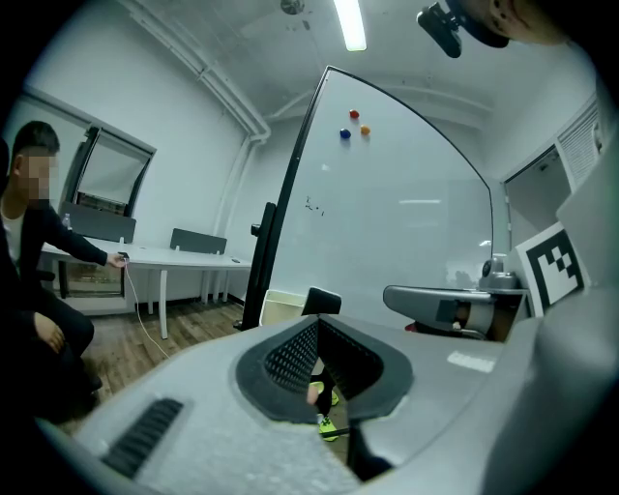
The eraser near (322, 302) is how far from the point at (415, 253)? (Unit: centimetres) Just the number.
31.0
The box near (280, 307) is how far from the camera? (Unit: centimetres) Just the number.
23.3
For this image, is the point at (253, 164) less than 500 centimetres away from the camera? Return a boolean.
True
camera distance: the point at (369, 292) less than the eraser near (322, 302)? Return a boolean.
False
